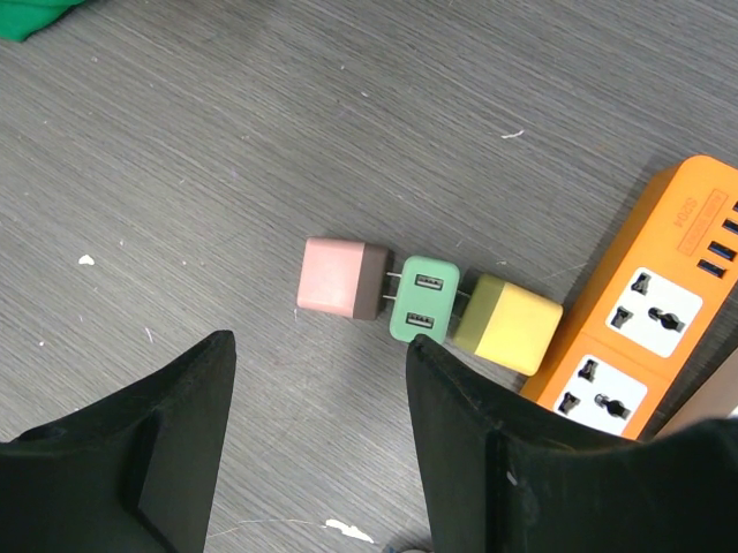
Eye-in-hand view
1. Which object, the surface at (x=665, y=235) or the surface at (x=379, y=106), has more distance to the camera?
surface at (x=379, y=106)
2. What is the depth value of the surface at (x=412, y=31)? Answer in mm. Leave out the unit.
295
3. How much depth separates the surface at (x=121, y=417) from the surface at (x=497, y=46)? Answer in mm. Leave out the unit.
212
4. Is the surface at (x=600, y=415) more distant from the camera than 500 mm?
no
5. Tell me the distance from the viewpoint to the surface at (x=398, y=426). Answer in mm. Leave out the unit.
288
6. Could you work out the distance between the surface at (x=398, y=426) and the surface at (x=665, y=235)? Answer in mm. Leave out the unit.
169
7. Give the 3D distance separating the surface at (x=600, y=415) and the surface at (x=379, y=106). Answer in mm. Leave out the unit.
203
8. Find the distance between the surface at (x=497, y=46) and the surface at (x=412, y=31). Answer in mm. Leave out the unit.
49
